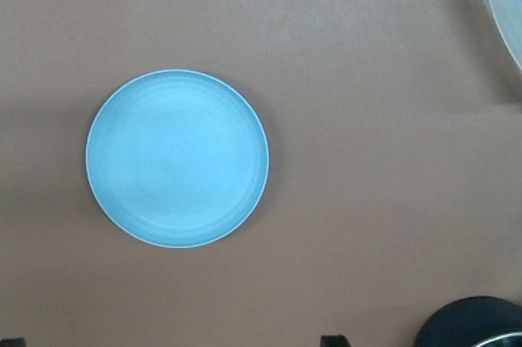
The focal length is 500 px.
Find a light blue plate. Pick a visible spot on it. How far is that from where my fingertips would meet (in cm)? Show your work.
Where the fingertips would meet: at (176, 343), depth ≈ 16.4 cm
Light blue plate: at (178, 158), depth ≈ 56.8 cm
Forward = object depth - fingertip depth = 56.8 - 16.4 = 40.4 cm
Right of the fingertips ≈ -2.4 cm
Down from the fingertips ≈ -6.4 cm
Total distance = √(forward² + right² + down²) = √(40.4² + (-2.4)² + (-6.4)²) = 41.0 cm
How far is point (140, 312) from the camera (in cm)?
60.8
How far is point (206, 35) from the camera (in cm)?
54.2
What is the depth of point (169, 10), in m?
0.537
